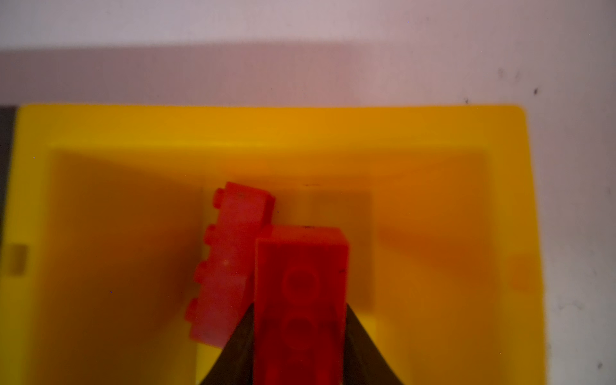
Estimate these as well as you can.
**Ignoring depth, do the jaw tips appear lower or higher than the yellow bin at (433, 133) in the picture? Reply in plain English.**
In the picture, the jaw tips appear lower than the yellow bin at (433, 133).

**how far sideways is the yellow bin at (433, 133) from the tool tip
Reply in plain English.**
The lateral offset of the yellow bin at (433, 133) from the gripper fingertips is 3.4 centimeters to the right.

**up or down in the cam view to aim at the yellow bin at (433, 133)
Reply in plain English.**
Seen from the hand camera, aiming at the yellow bin at (433, 133) calls for a shift up.

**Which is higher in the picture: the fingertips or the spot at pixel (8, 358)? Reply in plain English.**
In the picture, the fingertips appear higher than the spot at pixel (8, 358).

